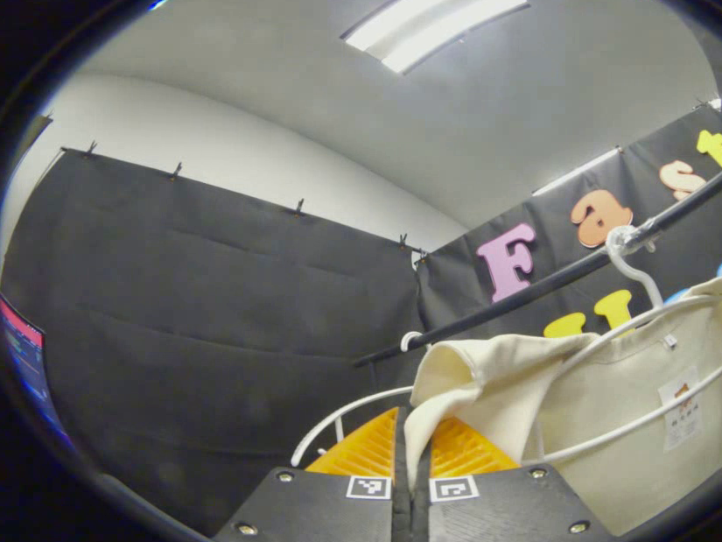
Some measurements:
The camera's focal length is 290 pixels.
* **depth at the black rail at (551,279) (centimeters):** 24
* **distance camera to the spot at pixel (322,299) (centimeters):** 108
* **the spot at pixel (333,182) to the spot at pixel (226,394) depth separation (centimeters):** 125
* **the spot at pixel (523,136) or the spot at pixel (238,384) nearer camera:** spot at pixel (238,384)
